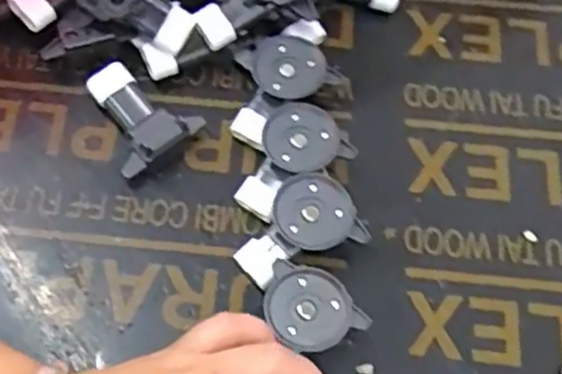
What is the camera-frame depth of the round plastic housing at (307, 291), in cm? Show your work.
Edges: (254, 238), (337, 344)
Real span parallel to the image plane ≈ 7.3 cm
Span in the image = √((337 − 254)² + (344 − 238)²) = 135 px
Focal length ≈ 700 px
Depth = focal length × real span / span in the image = 700 × 7.3 / 135 = 37.9 cm
